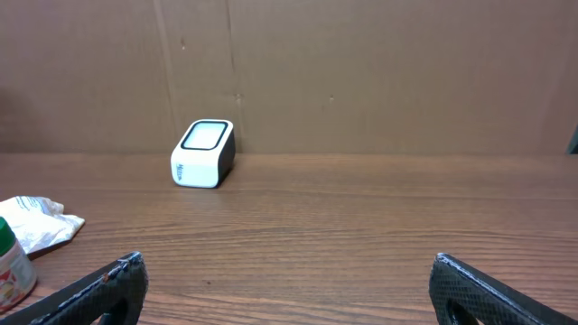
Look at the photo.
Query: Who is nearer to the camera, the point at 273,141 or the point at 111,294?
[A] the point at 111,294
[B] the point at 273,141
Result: A
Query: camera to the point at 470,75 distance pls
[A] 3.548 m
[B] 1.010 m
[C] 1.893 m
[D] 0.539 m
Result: D
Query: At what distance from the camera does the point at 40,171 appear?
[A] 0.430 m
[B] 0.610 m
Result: B
